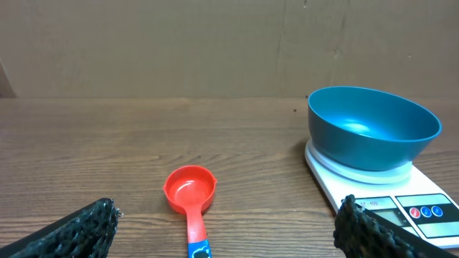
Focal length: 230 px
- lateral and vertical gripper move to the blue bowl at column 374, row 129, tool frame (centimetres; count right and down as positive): (+24.1, +9.8)
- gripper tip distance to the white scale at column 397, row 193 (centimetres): 30.0
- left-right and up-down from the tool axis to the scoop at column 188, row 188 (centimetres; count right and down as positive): (-5.5, +13.6)
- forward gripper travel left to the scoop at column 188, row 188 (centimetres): 17.4
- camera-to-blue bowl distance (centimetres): 38.8
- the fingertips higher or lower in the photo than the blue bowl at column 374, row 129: lower
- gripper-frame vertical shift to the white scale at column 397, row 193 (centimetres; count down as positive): +13.2
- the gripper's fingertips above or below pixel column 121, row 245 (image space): above
